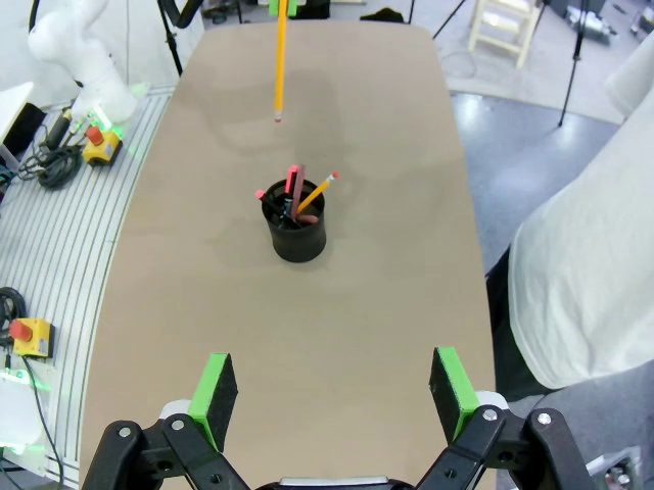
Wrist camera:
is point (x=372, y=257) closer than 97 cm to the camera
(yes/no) yes
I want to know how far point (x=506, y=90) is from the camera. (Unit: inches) Approximately 83.1 in.
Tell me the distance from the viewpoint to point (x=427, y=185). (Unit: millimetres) Estimated at 607 mm.
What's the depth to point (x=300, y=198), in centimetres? It's roughly 50.4 cm from the lens.
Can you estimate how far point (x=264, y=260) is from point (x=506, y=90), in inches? Close to 91.2 in.
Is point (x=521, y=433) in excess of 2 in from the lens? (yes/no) yes
